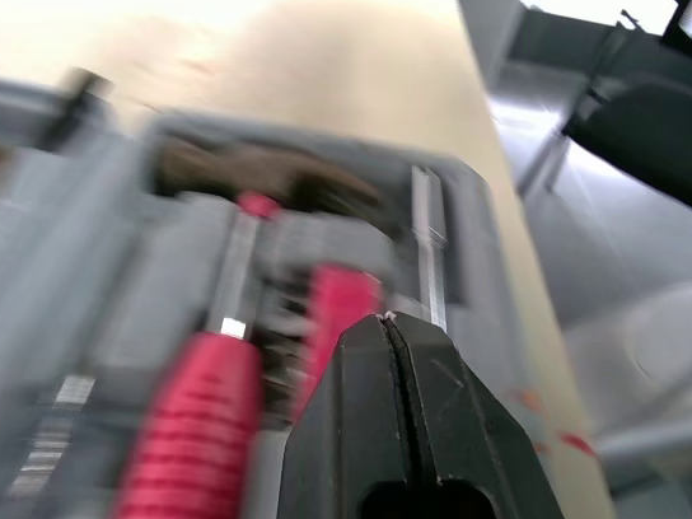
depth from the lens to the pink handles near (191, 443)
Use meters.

0.094 m.

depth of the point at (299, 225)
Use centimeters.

14.5 cm.

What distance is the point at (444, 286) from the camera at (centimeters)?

14.3 cm.

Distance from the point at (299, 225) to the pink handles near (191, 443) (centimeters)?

7.0 cm.

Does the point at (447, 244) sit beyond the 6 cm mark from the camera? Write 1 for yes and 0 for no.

1

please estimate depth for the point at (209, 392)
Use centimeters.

10.3 cm.

